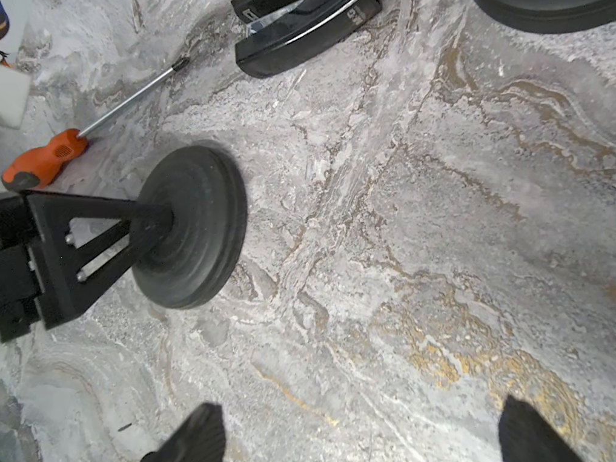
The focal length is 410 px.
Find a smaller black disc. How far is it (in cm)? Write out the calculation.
Position in the image: (184, 269)
Edges: (185, 307), (196, 146)
Span in pixels = sqrt((196 - 185)**2 + (307 - 146)**2) = 161 px
Physical span ~ 10.6 cm
Depth = focal length * physical span / span in pixels = 410 * 10.6 / 161 = 27.0 cm
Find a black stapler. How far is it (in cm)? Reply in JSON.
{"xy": [313, 4], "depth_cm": 24.3}
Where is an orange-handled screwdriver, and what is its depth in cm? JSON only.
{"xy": [34, 168], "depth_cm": 40.2}
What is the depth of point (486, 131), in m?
0.202
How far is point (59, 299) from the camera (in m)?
0.225
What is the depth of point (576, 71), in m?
0.187
